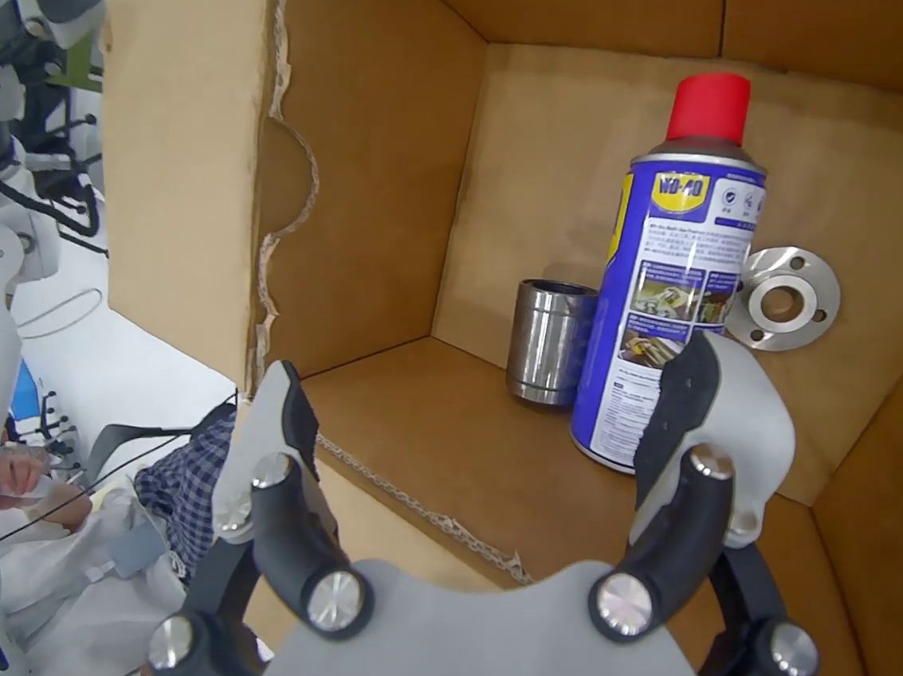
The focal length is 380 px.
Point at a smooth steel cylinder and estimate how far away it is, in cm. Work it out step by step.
Pixel: (550, 349)
Edges: (537, 405), (560, 281)
Apparent size = √((560 - 537)² + (405 - 281)²) = 126 px
Real size ≈ 8.0 cm
Distance from the camera = focal length · real size / apparent size = 380 · 8.0 / 126 = 24.1 cm
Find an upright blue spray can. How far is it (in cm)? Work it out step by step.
Pixel: (677, 310)
Edges: (610, 467), (730, 73)
Apparent size = √((730 - 610)² + (467 - 73)²) = 412 px
Real size ≈ 19.3 cm
Distance from the camera = focal length · real size / apparent size = 380 · 19.3 / 412 = 17.8 cm
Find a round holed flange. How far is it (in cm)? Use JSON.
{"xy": [784, 296], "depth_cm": 19.8}
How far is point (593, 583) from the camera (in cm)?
6.0
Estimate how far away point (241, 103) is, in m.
0.150
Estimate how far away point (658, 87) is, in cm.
20.4
